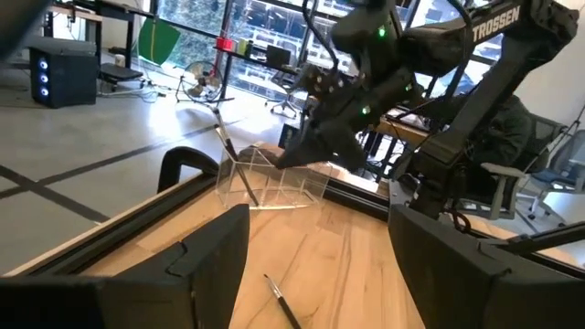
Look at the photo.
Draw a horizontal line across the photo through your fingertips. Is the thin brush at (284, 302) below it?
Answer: yes
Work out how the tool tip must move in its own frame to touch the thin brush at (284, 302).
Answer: left by 21 millimetres; down by 184 millimetres; forward by 147 millimetres
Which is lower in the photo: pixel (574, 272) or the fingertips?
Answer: pixel (574, 272)
